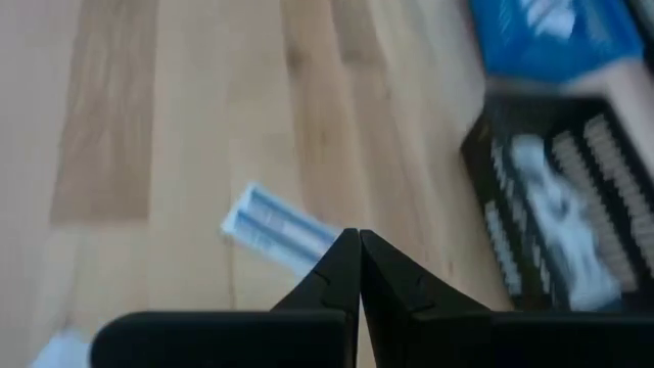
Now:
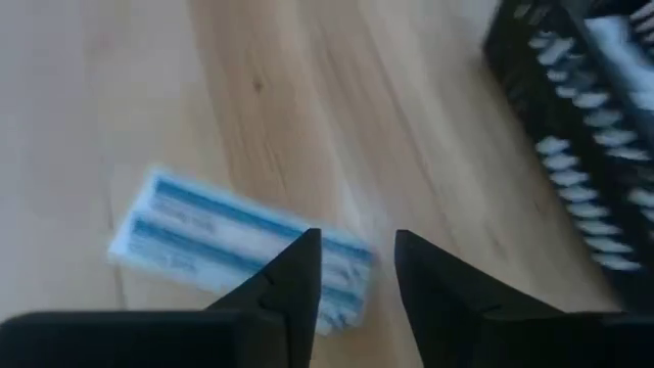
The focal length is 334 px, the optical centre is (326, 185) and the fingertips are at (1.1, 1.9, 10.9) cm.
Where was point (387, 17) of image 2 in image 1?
[406, 115]
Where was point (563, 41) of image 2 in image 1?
[502, 157]
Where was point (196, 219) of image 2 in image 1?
[273, 218]
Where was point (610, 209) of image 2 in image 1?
[517, 263]
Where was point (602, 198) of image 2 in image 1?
[514, 255]
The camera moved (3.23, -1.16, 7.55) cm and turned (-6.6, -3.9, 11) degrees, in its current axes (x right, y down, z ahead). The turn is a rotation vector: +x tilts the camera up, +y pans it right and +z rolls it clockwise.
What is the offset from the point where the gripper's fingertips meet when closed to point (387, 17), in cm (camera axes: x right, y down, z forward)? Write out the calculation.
Match in image 1: (406, 115)
Lens distortion: small
Corrected for the turn = (406, 115) rotated by (6.6, 3.9, -11) degrees = (414, 55)
Parallax in y = 55 - 17 = 38 px
Pixels from centre = 55 - 185 = -130 px
Depth = (focal length * move down - pixels from centre * move ahead) / parallax = (334 * (-1.16) - (-130) * 7.55) / 38 = (-387.44 - (-981.5)) / 38 = 594.06 / 38 = 15.6 cm
Right of the camera = (x - centre x) * depth / focal length = (387 - 326) * 15.6 / 334 = 2.8 cm
Down from the camera = (y - centre y) * depth / focal length = (17 - 185) * 15.6 / 334 = -7.8 cm
From the fingertips = (right, down, depth) - fingertips = (2.8, -7.8, 15.6) - (1.1, 1.9, 10.9) = (1.7, -9.7, 4.7) cm
Would closing now pinch that exact spot? no
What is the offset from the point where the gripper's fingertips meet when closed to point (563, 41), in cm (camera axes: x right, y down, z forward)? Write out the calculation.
Match in image 1: (502, 157)
Lens distortion: small
Corrected for the turn = (502, 157) rotated by (6.6, 3.9, -11) degrees = (523, 78)
Parallax in x = 523 - 563 = -40 px
Pixels from centre = 523 - 326 = 197 px
Depth = (focal length * move right - pixels from centre * move ahead) / parallax = (334 * 3.23 - 197 * 7.55) / (-40) = (1078.82 - 1487.35) / (-40) = -408.53 / (-40) = 10.2 cm
Right of the camera = (x - centre x) * depth / focal length = (563 - 326) * 10.2 / 334 = 7.2 cm
Down from the camera = (y - centre y) * depth / focal length = (41 - 185) * 10.2 / 334 = -4.4 cm
From the fingertips = (right, down, depth) - fingertips = (7.2, -4.4, 10.2) - (1.1, 1.9, 10.9) = (6.1, -6.3, -0.7) cm
Would closing now pinch that exact spot? no
